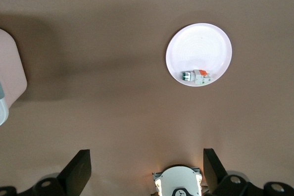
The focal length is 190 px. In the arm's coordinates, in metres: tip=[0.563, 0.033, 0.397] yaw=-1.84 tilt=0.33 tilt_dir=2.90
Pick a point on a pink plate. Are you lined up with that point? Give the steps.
Pink plate: pixel (199, 46)
Going straight down, the gripper lands at: (152, 40)
Offset right in the image ≈ 0.131 m
Offset up in the image ≈ -0.020 m
Image right, in the arm's axes = (cos(yaw), sin(yaw)) = (cos(-1.84), sin(-1.84)) = (-0.266, -0.964)
Image up, in the arm's axes = (-sin(yaw), cos(yaw)) = (0.964, -0.266)
Move = offset right × image right + offset up × image up = 0.131 × (-0.266, -0.964) + (-0.020) × (0.964, -0.266) = (-0.054, -0.121) m
Goal = tip + move = (0.563, 0.033) + (-0.054, -0.121) = (0.509, -0.088) m
Length of the move = √((-0.054)² + (-0.121)²) = 0.133 m
Lined up (within 0.02 m)? 0.133 ≥ 0.02, so no
